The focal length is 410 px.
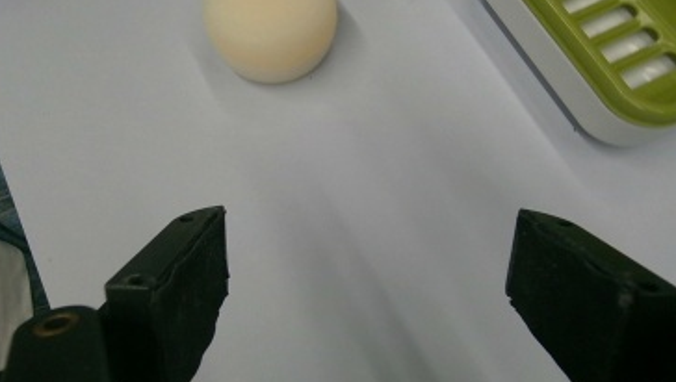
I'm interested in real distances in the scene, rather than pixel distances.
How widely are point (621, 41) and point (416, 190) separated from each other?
0.136 m

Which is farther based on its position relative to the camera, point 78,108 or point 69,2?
point 69,2

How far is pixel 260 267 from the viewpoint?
7.24 inches

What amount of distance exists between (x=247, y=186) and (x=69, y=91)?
11.5cm

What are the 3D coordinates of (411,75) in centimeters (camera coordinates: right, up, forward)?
(3.8, 6.1, 21.4)

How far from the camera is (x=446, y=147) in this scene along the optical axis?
0.660 ft

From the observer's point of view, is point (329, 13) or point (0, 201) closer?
point (329, 13)

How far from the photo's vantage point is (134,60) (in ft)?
0.721

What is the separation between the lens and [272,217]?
191 millimetres

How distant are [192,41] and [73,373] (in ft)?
0.685

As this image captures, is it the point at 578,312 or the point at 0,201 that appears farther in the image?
the point at 0,201

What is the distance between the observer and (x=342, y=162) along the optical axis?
0.654 feet

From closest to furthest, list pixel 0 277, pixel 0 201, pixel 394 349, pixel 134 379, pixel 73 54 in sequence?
pixel 134 379, pixel 394 349, pixel 73 54, pixel 0 277, pixel 0 201

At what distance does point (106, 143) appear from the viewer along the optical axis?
0.672 feet

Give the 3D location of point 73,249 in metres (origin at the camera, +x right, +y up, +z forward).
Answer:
(-0.126, -0.028, 0.187)

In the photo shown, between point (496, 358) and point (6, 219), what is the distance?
347 mm

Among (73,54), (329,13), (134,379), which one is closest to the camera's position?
(134,379)

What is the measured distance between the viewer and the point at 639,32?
215 mm

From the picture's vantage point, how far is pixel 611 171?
196 mm

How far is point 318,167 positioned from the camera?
0.199 m

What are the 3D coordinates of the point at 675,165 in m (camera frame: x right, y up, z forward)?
(0.162, 0.012, 0.197)

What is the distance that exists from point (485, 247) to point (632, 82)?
0.115m

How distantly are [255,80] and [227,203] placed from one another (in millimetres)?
65
